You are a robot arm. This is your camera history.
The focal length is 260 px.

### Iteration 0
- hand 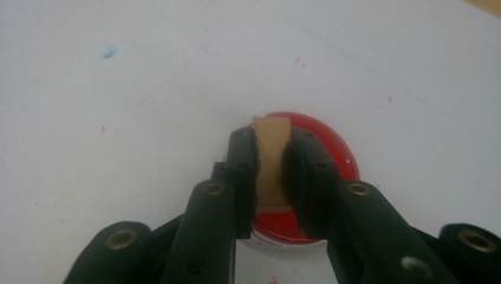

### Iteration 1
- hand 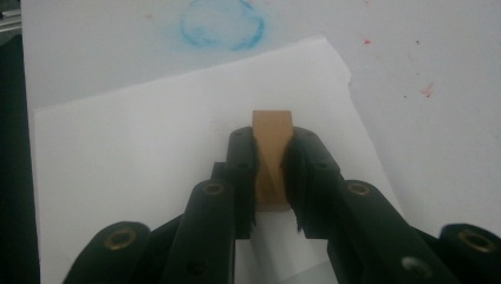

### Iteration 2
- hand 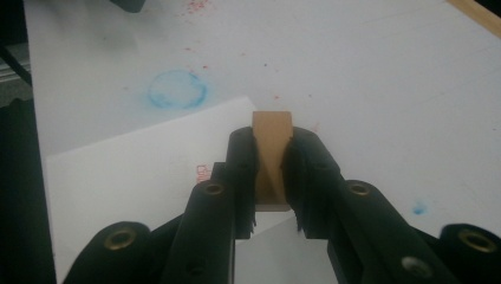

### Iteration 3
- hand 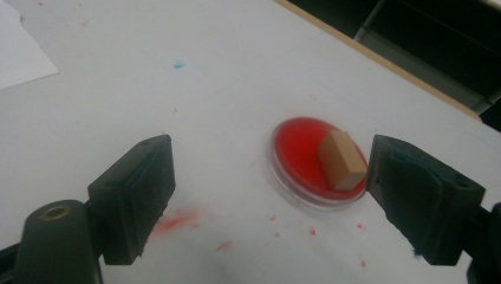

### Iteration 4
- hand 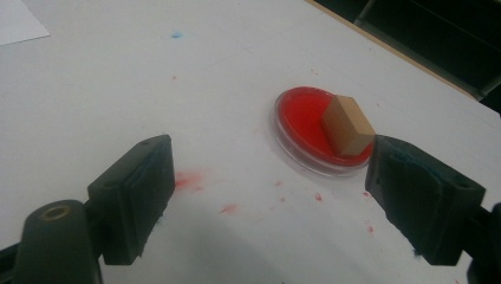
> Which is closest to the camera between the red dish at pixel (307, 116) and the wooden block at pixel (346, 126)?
The wooden block
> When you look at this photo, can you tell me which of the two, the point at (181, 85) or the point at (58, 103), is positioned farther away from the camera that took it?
The point at (181, 85)
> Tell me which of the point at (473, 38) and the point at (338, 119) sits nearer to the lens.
The point at (338, 119)
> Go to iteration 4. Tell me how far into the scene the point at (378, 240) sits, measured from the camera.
15.4 centimetres
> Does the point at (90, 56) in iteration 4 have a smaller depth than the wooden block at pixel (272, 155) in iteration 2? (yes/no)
No
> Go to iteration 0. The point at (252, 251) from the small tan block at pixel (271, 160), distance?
6.7 centimetres
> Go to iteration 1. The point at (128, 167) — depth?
11.3 centimetres
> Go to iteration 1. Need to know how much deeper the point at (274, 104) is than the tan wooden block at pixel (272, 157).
3.6 centimetres
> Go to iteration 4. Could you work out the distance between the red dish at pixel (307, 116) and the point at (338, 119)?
2.5 centimetres
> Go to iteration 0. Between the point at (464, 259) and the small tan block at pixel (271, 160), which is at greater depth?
The small tan block at pixel (271, 160)
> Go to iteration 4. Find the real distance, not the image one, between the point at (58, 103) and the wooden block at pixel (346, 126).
16.9 centimetres
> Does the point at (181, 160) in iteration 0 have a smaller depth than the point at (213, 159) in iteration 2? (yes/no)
Yes
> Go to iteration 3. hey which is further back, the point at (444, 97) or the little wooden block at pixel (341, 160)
The point at (444, 97)
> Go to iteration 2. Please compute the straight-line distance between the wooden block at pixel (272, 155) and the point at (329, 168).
2.4 centimetres
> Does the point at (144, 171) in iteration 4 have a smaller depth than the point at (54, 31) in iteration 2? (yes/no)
Yes
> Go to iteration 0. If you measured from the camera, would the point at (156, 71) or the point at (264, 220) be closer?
The point at (264, 220)
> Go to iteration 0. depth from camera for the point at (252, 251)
13.8 centimetres
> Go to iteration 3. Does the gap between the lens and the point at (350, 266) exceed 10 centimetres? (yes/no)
Yes
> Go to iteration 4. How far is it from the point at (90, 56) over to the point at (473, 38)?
164.9 centimetres
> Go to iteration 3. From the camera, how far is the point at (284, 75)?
28.2 centimetres
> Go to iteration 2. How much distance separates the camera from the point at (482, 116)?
24.2 centimetres
